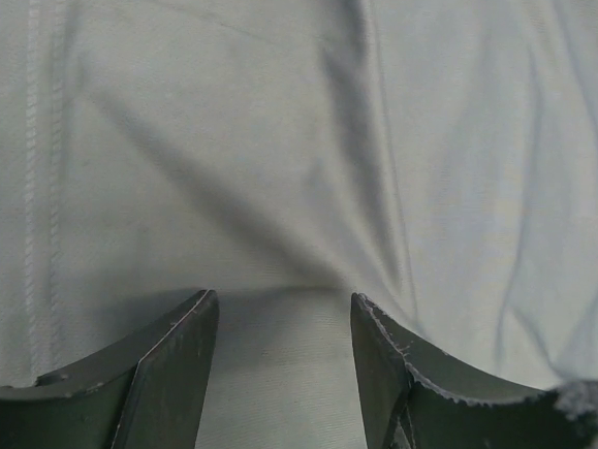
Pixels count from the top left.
i need the depth for the surface at 551,29
I need it in cm.
About 22.6 cm
Please determine how far apart the surface at 541,54 and the surface at 548,197 are. I need it in cm.
About 8.2 cm
How do the surface at 359,235 and the surface at 73,281 compare, which is closer to the camera?
The surface at 73,281
Depth estimate for the surface at 299,13, please. I need it in cm.
About 15.9 cm
How far from the camera would you say the surface at 21,139 is in cm?
About 12.3 cm
Depth to the surface at 541,54, please. I need it in cm.
About 22.4 cm
What depth would a depth sensor at the camera report for the surface at 548,197 in cm?
About 23.8 cm
